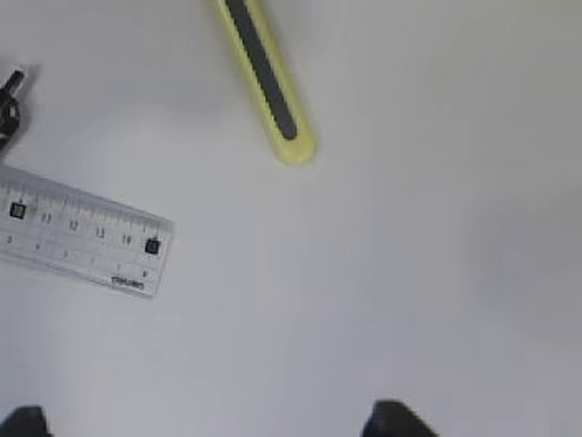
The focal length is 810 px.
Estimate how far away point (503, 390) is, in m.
0.321
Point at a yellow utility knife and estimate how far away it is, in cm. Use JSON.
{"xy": [243, 15], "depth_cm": 29.1}
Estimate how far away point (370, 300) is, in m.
0.312
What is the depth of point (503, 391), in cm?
32.2
